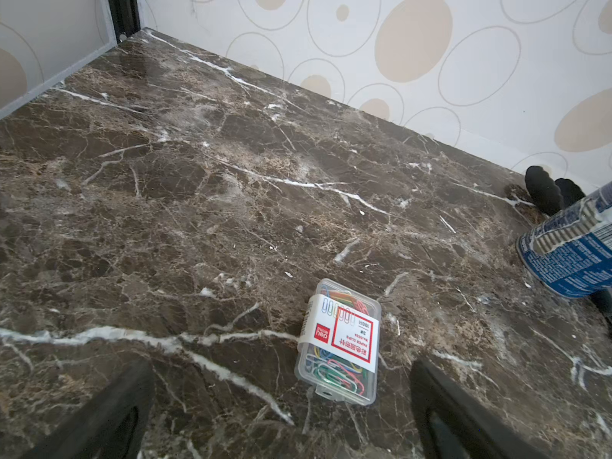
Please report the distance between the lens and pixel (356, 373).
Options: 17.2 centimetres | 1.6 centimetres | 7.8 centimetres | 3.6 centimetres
17.2 centimetres
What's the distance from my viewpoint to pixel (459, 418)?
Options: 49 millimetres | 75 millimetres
75 millimetres
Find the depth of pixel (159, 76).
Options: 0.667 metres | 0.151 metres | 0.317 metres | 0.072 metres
0.317 metres
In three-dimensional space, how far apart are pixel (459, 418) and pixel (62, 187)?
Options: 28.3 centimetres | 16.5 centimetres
28.3 centimetres
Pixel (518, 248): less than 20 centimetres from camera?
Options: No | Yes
No
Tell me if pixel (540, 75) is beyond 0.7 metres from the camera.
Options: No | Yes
No
